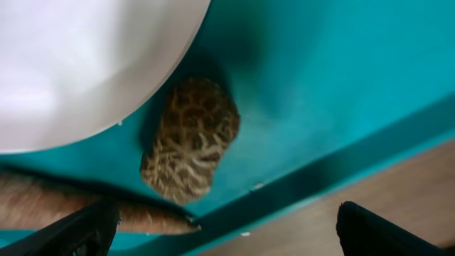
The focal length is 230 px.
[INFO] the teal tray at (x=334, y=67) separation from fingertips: 8.6cm
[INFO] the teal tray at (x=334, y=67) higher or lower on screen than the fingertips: higher
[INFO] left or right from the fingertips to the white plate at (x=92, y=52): left
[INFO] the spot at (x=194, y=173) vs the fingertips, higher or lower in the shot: higher
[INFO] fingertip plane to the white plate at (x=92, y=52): 3.0cm
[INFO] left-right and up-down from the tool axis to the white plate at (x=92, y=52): 5.6cm to the left, 5.8cm up
